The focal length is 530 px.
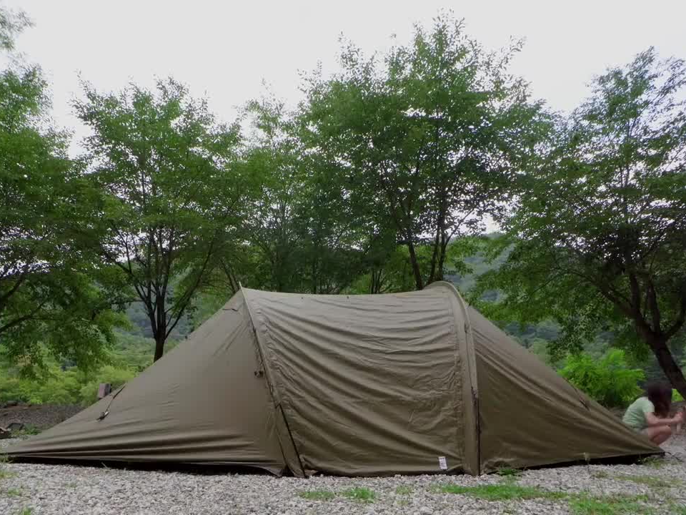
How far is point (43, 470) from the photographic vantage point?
4.92 m

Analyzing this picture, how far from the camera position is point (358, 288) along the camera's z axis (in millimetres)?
17408

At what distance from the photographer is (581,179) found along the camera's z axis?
11.2 metres

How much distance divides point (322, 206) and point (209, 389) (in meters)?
8.10

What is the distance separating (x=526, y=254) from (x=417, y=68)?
4786 mm

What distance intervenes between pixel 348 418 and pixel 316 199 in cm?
831

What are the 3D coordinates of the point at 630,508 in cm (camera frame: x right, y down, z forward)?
(208, 182, 404)

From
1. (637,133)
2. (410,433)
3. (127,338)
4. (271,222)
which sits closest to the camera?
(410,433)

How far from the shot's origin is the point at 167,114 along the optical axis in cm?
1119

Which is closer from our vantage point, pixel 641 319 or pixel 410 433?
pixel 410 433

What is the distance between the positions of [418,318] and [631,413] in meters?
3.06

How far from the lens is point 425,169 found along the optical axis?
1235cm

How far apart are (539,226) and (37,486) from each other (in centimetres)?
1010

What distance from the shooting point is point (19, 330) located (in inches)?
483

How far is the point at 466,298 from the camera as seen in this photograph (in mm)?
13466

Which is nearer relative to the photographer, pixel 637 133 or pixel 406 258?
pixel 637 133

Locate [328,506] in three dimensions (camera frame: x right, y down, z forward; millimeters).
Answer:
(-115, 1866, 4010)

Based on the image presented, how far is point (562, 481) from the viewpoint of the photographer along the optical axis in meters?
5.18

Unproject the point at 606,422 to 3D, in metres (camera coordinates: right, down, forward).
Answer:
(3.02, 1.90, 6.39)

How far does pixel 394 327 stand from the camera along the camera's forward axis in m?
6.44

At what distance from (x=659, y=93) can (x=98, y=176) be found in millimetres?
11878

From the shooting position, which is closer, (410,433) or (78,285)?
(410,433)

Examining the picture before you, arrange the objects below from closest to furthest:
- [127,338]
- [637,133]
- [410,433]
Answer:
[410,433], [637,133], [127,338]
